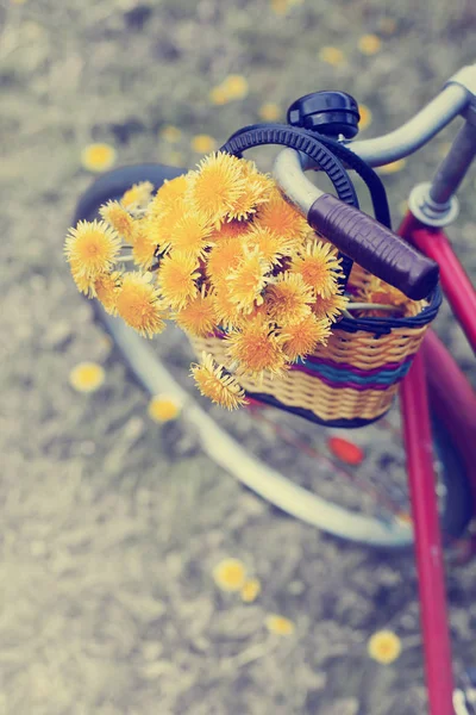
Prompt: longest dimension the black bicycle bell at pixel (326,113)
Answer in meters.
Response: 0.056 m.

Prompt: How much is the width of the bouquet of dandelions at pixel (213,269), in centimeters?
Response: 20.5 cm.

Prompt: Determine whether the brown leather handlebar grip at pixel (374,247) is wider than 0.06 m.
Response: No.

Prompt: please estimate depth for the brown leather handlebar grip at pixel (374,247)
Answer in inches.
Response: 28.5 in.

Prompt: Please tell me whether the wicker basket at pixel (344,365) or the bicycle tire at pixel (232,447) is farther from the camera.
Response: The bicycle tire.

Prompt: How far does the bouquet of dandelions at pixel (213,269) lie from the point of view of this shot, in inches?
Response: 31.1 in.

